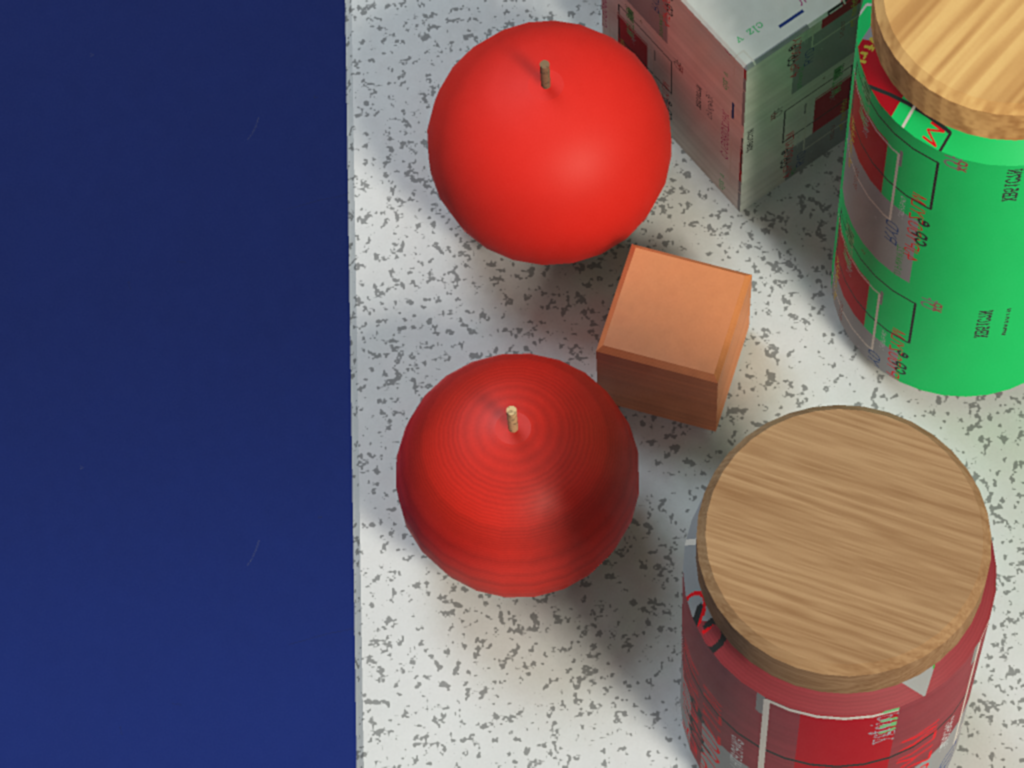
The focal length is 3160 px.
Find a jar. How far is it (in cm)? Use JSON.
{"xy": [834, 597], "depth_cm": 69.2}
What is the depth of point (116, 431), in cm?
165.4
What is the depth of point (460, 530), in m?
0.778
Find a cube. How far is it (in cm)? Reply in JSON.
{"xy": [674, 336], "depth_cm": 81.3}
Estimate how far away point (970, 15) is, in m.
0.715
